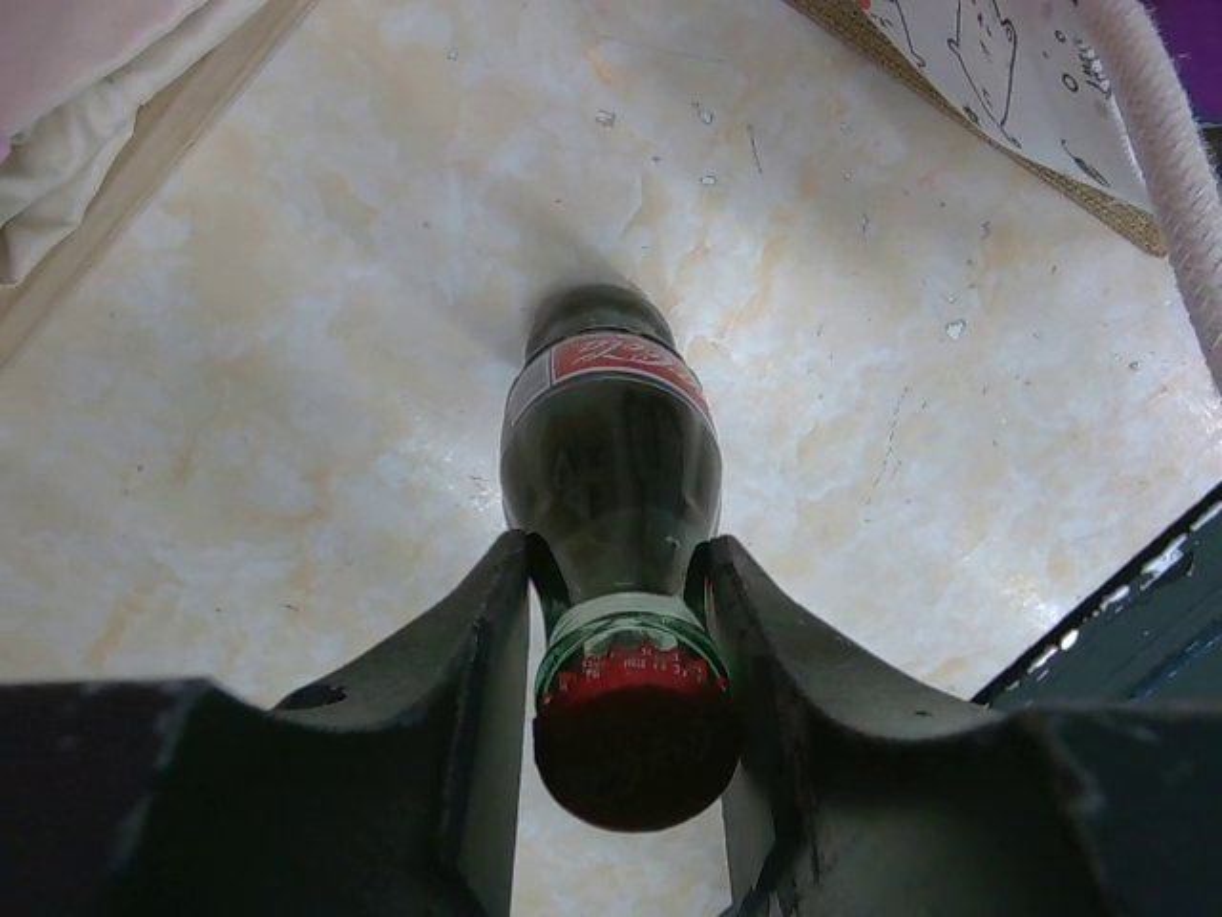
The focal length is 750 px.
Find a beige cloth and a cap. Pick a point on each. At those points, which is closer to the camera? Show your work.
Beige cloth: pixel (62, 157), depth ≈ 22.3 cm
Cap: pixel (638, 740), depth ≈ 10.4 cm
Compare the depths: 10.4 < 22.3
Answer: cap
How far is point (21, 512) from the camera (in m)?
0.335
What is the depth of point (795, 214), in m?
0.310
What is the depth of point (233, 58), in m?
0.258
